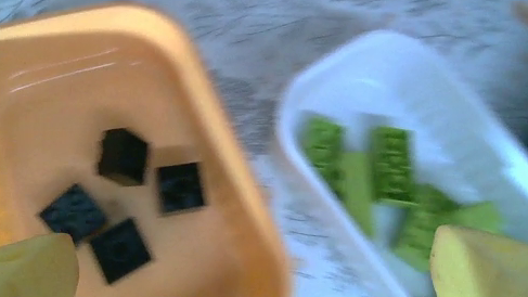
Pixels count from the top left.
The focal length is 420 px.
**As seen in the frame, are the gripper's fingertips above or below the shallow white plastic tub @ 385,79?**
below

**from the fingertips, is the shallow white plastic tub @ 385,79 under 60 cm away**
yes

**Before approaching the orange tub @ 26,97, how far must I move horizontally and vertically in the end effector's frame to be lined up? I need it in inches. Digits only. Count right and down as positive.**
(-6.5, 2.5)

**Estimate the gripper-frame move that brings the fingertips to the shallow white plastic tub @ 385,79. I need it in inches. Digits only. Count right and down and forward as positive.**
(4.9, 3.2, 11.3)

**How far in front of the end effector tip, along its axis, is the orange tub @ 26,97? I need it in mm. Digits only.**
210

